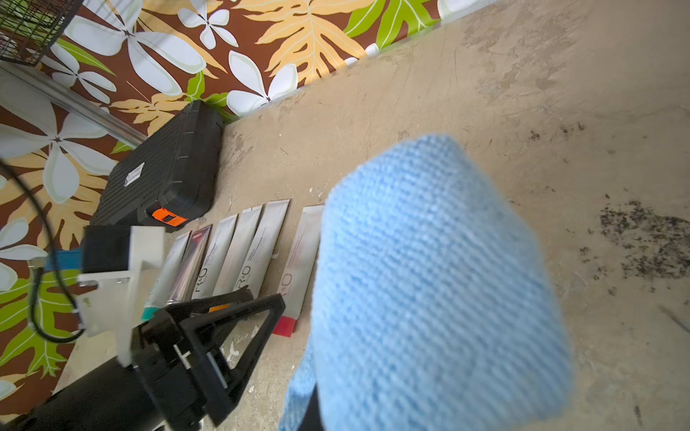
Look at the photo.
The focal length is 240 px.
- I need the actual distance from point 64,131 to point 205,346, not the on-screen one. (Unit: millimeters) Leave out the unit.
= 819
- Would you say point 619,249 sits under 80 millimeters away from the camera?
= No
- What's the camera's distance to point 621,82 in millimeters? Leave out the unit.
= 228
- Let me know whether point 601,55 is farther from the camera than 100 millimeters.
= Yes
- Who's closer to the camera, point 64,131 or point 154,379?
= point 154,379
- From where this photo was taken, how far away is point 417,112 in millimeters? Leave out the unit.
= 332
